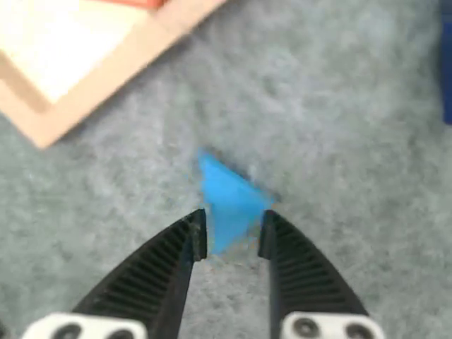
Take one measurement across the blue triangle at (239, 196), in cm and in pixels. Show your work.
Physical span ≈ 2.5 cm
Endpoints: (204, 201), (265, 193)
Span in the image = √((265 − 204)² + (201 − 193)²) = 62 px
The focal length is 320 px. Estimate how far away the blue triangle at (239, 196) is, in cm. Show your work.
Distance = focal length × physical span ÷ span in the image = 320 × 2.5 ÷ 62 = 12.9 cm
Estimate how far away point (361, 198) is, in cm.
13.4
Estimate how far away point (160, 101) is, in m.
0.114
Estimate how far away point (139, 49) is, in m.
0.098
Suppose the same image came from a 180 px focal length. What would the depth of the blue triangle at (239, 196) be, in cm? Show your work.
Distance = focal length × physical span ÷ span in the image = 180 × 2.5 ÷ 62 = 7.3 cm
